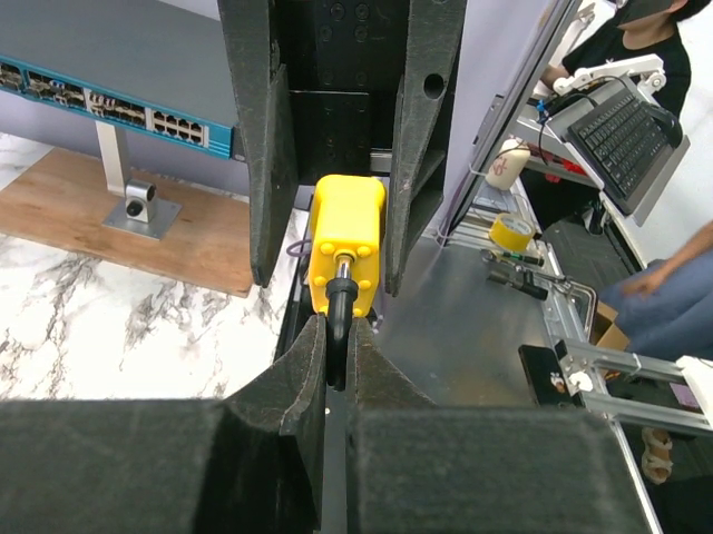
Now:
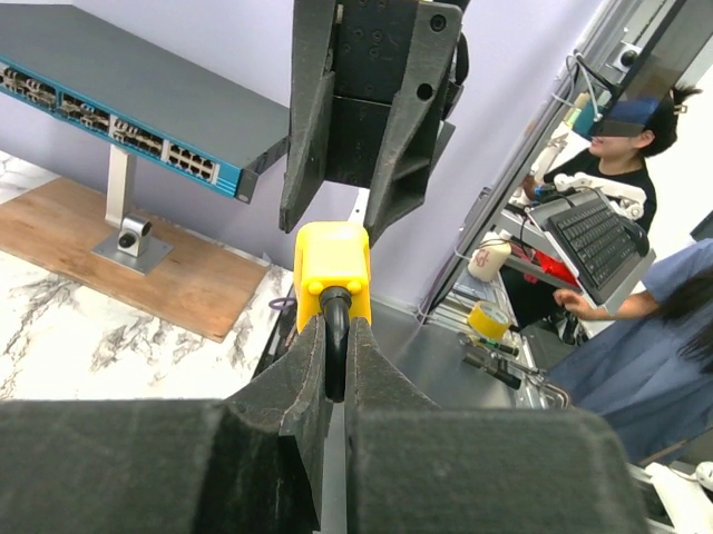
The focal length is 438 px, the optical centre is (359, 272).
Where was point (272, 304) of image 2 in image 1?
[289, 250]
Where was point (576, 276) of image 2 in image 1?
[601, 187]
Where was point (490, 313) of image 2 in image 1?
[512, 224]
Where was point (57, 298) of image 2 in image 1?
[81, 277]
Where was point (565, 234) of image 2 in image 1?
[588, 143]
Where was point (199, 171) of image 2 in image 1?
[189, 136]
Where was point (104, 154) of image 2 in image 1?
[90, 122]
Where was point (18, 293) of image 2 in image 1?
[43, 278]
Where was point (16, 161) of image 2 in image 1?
[6, 138]
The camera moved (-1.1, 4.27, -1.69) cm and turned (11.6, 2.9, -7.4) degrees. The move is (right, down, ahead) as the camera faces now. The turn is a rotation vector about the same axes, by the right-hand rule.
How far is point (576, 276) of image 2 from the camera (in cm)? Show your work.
Match in image 1: (601, 187)
Lens distortion: small
Corrected for the turn = (601, 187) rotated by (-11.6, -2.9, 7.4) degrees = (573, 307)
Shift in y = 307 − 276 = 31 px
Pixels from centre = 307 − 272 = 35 px
Depth = (focal length × move down − pixels from centre × move ahead) ÷ shift = (438 × 4.27 − 35 × (-1.69)) ÷ 31 = (1870.26 − (-59.15)) ÷ 31 = 1929.41 ÷ 31 = 62.2 cm
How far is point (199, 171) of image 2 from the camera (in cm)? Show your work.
Match in image 1: (189, 136)
Lens distortion: small
Corrected for the turn = (189, 136) rotated by (-11.6, -2.9, 7.4) degrees = (184, 205)
Shift in y = 205 − 171 = 34 px
Pixels from centre = 205 − 272 = -67 px
Depth = (focal length × move down − pixels from centre × move ahead) ÷ shift = (438 × 4.27 − (-67) × (-1.69)) ÷ 34 = (1870.26 − 113.23) ÷ 34 = 1757.03 ÷ 34 = 51.7 cm
